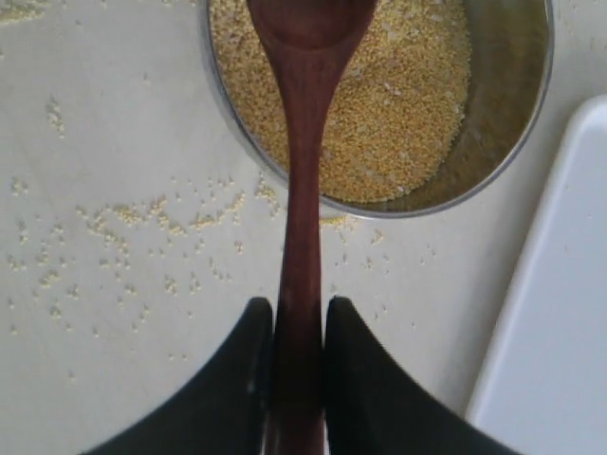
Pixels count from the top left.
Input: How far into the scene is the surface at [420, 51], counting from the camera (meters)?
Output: 0.199 meters
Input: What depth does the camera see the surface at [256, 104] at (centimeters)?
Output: 16.8 centimeters
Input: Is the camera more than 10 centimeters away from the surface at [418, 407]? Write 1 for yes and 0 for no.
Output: 0
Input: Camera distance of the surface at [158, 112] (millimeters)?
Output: 207 millimeters
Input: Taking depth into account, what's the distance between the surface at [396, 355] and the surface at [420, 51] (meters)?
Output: 0.155 meters
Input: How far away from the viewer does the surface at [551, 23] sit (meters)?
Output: 0.186 meters
